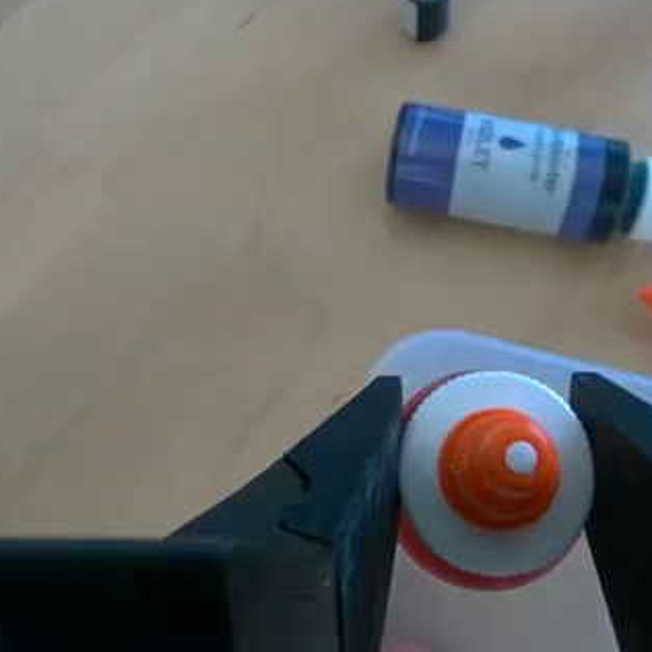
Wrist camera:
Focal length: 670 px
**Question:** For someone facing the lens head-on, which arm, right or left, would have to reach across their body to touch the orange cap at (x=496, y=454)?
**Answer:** Right.

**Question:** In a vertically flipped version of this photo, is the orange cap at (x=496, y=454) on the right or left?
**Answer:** Right.

